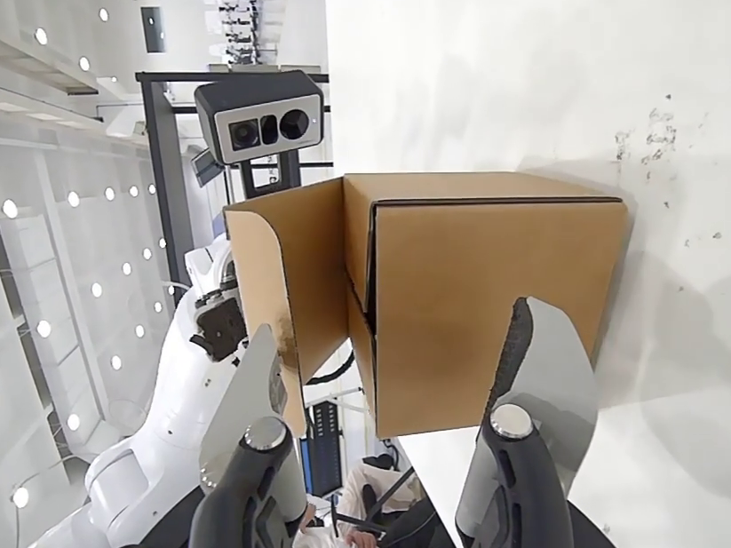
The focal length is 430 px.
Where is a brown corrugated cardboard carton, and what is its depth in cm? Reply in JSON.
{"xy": [417, 267], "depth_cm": 12.0}
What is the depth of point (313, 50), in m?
3.254
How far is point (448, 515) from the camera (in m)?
0.323
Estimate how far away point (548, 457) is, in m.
0.078
